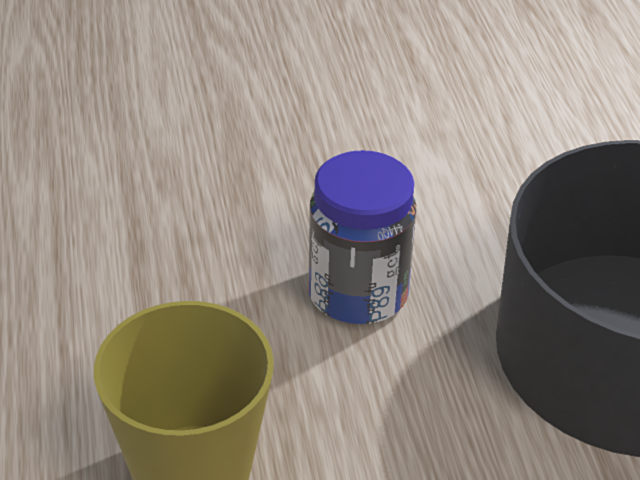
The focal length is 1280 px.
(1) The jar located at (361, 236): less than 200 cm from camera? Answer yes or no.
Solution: Yes.
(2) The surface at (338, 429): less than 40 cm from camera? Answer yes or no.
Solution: No.
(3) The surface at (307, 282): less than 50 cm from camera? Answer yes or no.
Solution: No.
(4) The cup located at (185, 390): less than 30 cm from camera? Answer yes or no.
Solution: No.
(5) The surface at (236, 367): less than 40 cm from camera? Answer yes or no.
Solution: No.
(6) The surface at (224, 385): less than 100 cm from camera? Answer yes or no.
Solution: Yes.
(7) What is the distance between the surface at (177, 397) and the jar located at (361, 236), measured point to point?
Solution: I get 13.9 cm.
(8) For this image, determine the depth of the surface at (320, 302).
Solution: About 78.6 cm from the camera.
